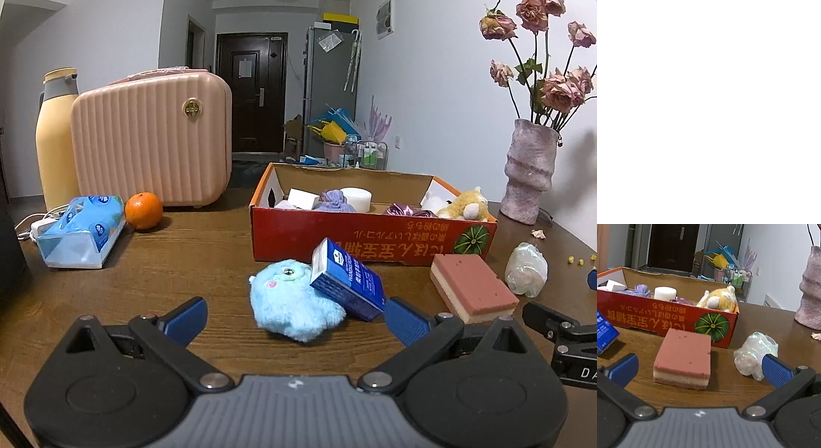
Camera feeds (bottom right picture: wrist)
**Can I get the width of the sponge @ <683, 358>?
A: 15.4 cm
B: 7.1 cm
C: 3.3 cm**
B

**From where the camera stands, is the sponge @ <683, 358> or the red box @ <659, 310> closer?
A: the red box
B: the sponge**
B

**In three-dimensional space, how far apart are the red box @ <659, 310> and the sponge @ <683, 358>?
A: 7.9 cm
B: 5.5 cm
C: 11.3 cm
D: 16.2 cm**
C

